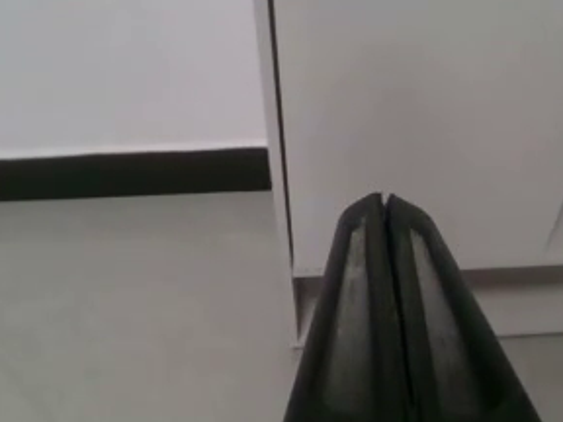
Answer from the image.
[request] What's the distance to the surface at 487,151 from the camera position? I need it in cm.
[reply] Roughly 45.5cm.
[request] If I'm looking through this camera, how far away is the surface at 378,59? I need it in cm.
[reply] Roughly 40.0cm.
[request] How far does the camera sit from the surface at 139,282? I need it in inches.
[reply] Roughly 27.7in.
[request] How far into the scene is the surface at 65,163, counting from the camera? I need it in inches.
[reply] Roughly 29.5in.
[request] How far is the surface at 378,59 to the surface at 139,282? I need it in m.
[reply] Roughly 0.408m.
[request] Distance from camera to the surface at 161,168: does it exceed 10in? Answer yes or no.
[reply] Yes.
